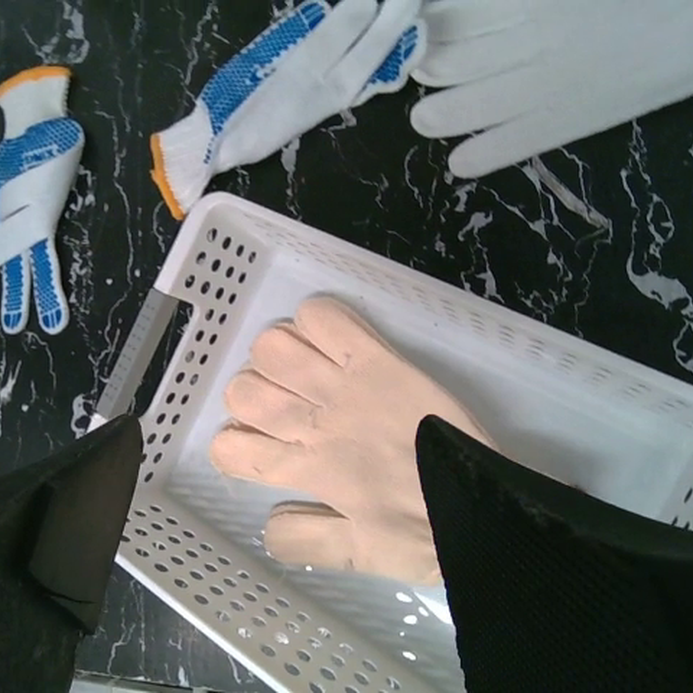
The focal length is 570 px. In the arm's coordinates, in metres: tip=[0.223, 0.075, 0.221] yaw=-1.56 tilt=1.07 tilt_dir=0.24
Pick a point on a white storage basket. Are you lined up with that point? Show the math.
White storage basket: at (651, 443)
Spot straight below the gripper: (421, 436)
Offset right in the image ≈ 0.118 m
Offset up in the image ≈ -0.005 m
Image right, in the arm's axes = (cos(yaw), sin(yaw)) = (cos(-1.56), sin(-1.56)) = (0.011, -1.000)
Image up, in the arm's axes = (-sin(yaw), cos(yaw)) = (1.000, 0.011)
Move = offset right × image right + offset up × image up = 0.118 × (0.011, -1.000) + (-0.005) × (1.000, 0.011) = (-0.004, -0.118) m
Goal = tip + move = (0.223, 0.075) + (-0.004, -0.118) = (0.219, -0.043) m
Length of the move = √((-0.004)² + (-0.118)²) = 0.118 m
Lined up (within 0.02 m)? 0.118 ≥ 0.02, so no
